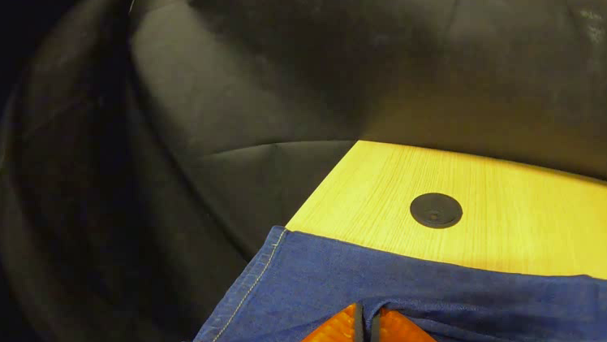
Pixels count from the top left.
the spot at pixel (x=501, y=311) to the spot at pixel (x=546, y=218) dist (cm) ... 14
distance from camera to the round black cap at (x=436, y=210) (cm) ... 22
camera proximity the spot at pixel (x=492, y=244) vs the spot at pixel (x=385, y=192) ... spot at pixel (x=492, y=244)
farther item, the spot at pixel (x=501, y=311) vs the spot at pixel (x=546, y=218) ... spot at pixel (x=546, y=218)
the round black cap at (x=436, y=210) / the yellow wooden table at (x=542, y=218) distance (cm) ... 12
distance from camera to the yellow wooden table at (x=542, y=218) (cm) ... 17
depth at the spot at pixel (x=211, y=328) (cm) ... 15
